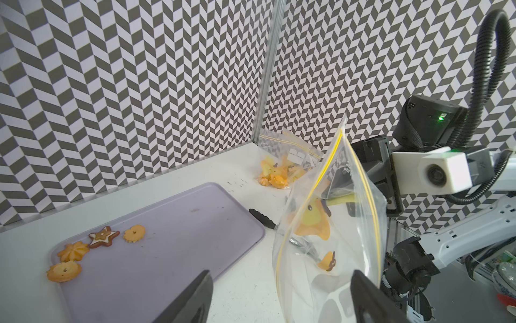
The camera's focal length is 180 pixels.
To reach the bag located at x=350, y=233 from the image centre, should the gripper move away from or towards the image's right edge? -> towards
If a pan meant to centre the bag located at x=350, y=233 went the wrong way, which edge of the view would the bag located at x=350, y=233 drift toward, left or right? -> right
